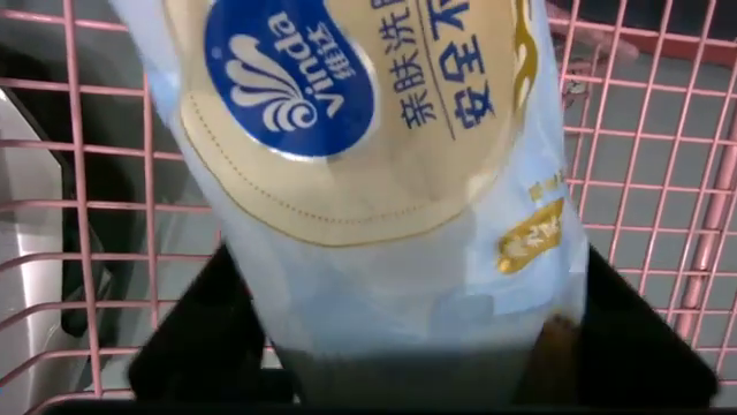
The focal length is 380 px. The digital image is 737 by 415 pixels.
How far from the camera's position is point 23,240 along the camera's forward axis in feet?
1.74

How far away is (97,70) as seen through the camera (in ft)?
2.24

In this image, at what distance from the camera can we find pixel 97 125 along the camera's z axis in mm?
723

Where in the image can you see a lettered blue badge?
(293, 69)

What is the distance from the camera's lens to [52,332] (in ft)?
1.89

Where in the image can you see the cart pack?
(392,231)

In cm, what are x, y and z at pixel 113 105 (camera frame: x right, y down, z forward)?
(-47.8, -20.1, 71.1)

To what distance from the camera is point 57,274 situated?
0.56 meters

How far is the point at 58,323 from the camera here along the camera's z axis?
578 millimetres

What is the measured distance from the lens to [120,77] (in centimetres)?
68.7

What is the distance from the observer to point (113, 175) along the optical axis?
2.407ft
